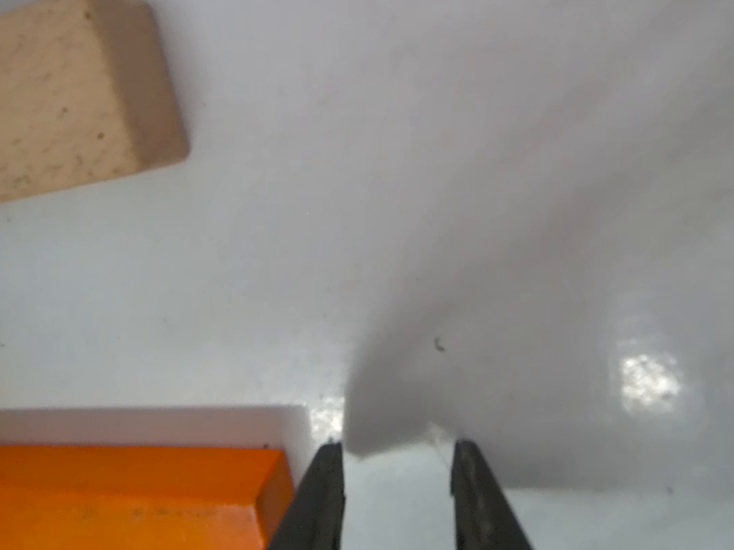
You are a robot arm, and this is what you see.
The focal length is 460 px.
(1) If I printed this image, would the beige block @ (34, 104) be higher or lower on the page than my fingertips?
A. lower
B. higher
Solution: B. higher
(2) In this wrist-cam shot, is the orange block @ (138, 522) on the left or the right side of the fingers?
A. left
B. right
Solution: A. left
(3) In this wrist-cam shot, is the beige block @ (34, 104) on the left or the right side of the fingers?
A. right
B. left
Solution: B. left
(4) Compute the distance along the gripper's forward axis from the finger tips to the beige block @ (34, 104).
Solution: 1.4 cm
